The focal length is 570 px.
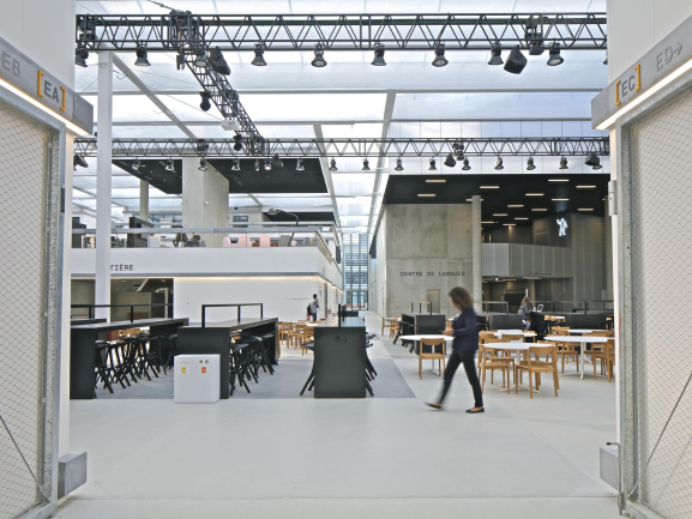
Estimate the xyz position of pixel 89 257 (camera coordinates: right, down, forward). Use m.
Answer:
(-9.32, -0.09, 20.87)

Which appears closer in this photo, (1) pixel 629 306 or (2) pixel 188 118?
(1) pixel 629 306

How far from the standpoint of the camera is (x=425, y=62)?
533 inches

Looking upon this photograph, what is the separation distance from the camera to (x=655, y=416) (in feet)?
10.5

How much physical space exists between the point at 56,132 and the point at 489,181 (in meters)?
19.5

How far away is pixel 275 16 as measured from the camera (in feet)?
35.2

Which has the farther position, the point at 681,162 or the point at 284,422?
the point at 284,422

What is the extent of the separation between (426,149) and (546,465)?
52.3ft

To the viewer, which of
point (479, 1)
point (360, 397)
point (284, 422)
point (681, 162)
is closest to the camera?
point (681, 162)

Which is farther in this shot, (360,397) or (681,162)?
(360,397)

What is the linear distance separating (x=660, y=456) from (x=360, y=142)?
52.8 feet

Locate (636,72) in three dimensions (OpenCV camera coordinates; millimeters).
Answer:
(1622, -1046, 3140)

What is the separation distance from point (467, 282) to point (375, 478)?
77.5 feet

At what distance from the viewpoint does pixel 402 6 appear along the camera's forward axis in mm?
11750

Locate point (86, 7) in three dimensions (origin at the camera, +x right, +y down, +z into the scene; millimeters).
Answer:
(-5313, -5170, 11786)

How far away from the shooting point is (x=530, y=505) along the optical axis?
340cm

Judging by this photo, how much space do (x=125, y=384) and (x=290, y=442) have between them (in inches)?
195

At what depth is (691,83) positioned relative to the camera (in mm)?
2754

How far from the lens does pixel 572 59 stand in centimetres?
1306

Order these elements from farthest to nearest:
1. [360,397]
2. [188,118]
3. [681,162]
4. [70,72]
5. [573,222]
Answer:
[573,222] → [188,118] → [360,397] → [70,72] → [681,162]

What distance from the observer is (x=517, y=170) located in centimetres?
2010

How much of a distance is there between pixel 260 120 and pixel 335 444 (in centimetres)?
1351

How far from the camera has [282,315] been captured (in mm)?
21606
